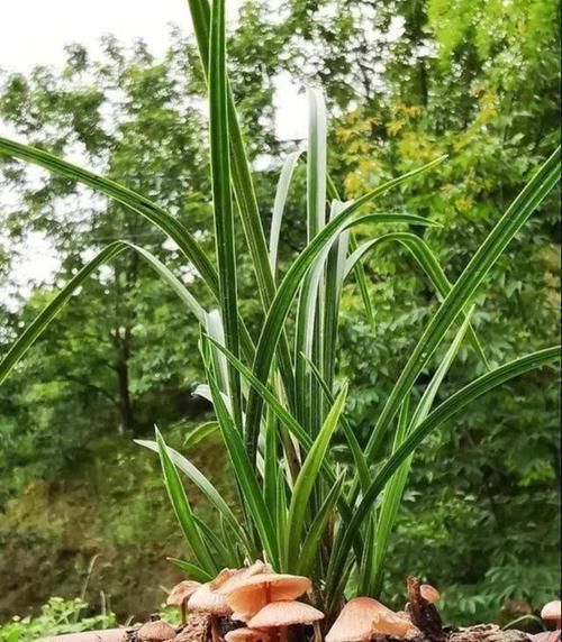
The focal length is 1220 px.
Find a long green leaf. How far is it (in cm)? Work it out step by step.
Position in the image: (406, 466)
Edge pixels: (365, 592), (471, 311)
Apparent size = sqrt((471 - 365)^2 + (592 - 311)^2) = 300 px
Physical size: about 15.4 cm
Distance = focal length * physical size / apparent size = 1220 * 15.4 / 300 = 62.6 cm
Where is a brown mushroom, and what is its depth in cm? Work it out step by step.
Position in the image: (265, 592)
Edge pixels: (228, 602), (309, 580)
Apparent size = sqrt((309 - 228)^2 + (602 - 580)^2) = 84 px
Physical size: about 3.8 cm
Distance = focal length * physical size / apparent size = 1220 * 3.8 / 84 = 55.2 cm
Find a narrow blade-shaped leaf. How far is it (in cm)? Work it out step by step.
Position in the image: (309, 479)
Edge pixels: (289, 567), (345, 385)
Apparent size = sqrt((345 - 289)^2 + (567 - 385)^2) = 190 px
Physical size: about 9.0 cm
Distance = focal length * physical size / apparent size = 1220 * 9.0 / 190 = 57.8 cm
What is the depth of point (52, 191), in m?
0.79
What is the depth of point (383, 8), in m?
0.89
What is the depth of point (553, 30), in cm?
93.0
